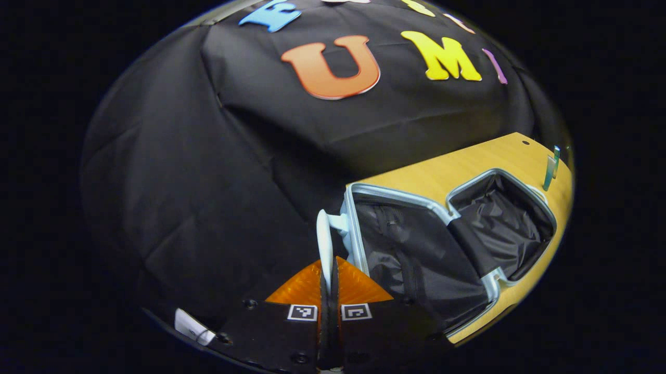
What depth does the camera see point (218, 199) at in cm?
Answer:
38.0
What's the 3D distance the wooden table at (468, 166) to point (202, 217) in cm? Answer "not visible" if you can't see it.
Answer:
85.6
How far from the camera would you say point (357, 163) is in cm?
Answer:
55.9
